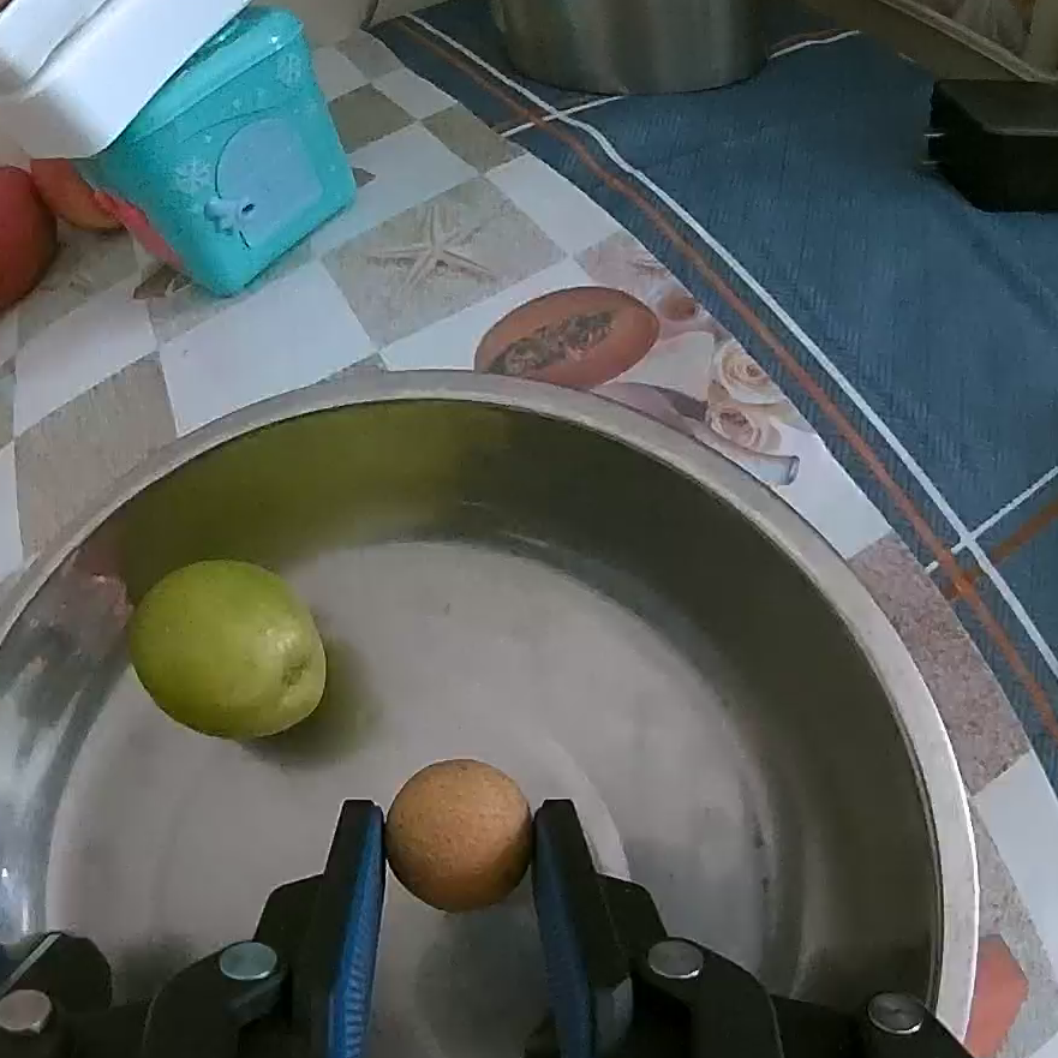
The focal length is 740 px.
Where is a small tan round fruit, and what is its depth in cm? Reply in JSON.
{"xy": [460, 832], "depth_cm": 11.6}
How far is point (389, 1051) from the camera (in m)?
0.14
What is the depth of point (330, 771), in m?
0.17
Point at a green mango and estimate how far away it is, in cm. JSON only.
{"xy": [228, 646], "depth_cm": 14.8}
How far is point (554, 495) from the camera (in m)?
0.16
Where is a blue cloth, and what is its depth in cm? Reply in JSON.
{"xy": [874, 266], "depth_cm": 18.3}
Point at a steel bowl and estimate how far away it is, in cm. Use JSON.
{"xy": [773, 669], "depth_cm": 13.7}
